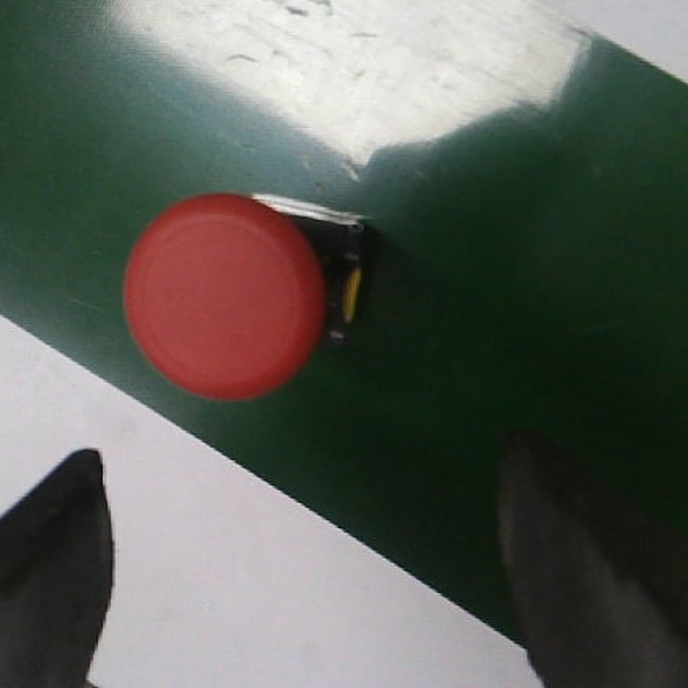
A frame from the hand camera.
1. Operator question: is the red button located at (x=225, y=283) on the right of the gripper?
Nope.
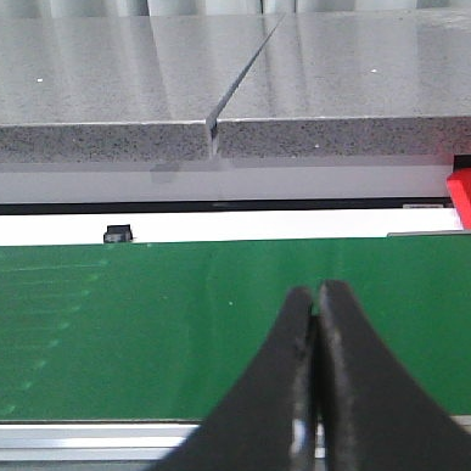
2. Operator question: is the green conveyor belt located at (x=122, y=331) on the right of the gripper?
Nope.
